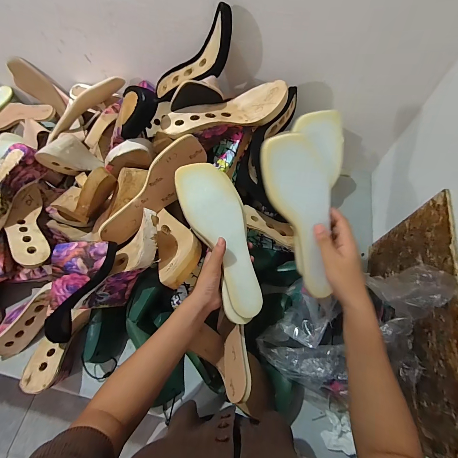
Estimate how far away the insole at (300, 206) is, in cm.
37.1
